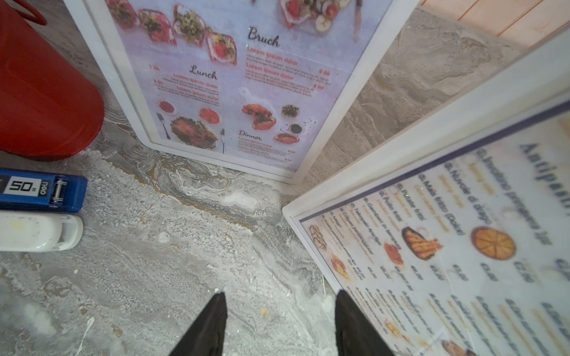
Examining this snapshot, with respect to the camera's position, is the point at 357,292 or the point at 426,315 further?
the point at 357,292

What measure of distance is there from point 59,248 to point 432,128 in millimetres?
278

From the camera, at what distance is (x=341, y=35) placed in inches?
4.39

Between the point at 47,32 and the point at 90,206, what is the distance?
0.596 ft

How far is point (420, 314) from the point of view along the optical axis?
0.148 metres

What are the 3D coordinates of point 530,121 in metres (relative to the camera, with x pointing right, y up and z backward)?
(0.085, 0.019, -0.078)

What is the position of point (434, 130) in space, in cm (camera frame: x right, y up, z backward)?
(6.7, 2.0, -9.9)

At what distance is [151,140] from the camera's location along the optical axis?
0.205 meters

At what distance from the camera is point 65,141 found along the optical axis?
18.8 cm

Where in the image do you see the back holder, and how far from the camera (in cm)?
(116, 80), 14.7 cm

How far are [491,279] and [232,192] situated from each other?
0.657ft

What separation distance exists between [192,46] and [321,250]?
0.180 metres

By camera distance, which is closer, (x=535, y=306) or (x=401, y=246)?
(x=535, y=306)

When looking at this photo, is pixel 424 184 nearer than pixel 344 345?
No

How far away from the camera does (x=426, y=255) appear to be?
12.7 centimetres

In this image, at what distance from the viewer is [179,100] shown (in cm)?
15.9

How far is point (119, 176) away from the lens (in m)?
0.211

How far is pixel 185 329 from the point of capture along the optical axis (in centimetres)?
19.9
